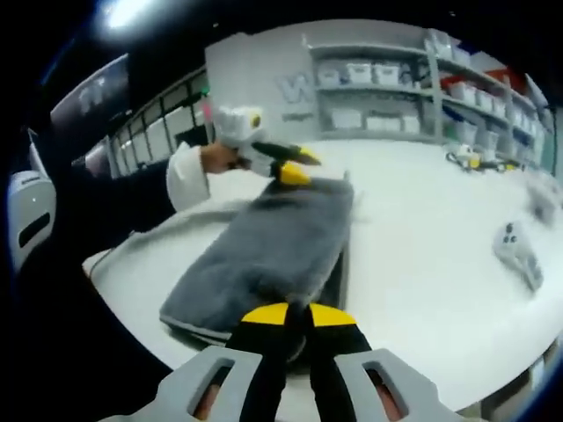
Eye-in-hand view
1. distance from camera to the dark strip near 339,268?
I'd estimate 21.1 centimetres.
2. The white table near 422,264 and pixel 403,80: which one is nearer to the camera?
The white table near 422,264 is in front.
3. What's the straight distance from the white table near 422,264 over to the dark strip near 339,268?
Just about 11.1 centimetres.
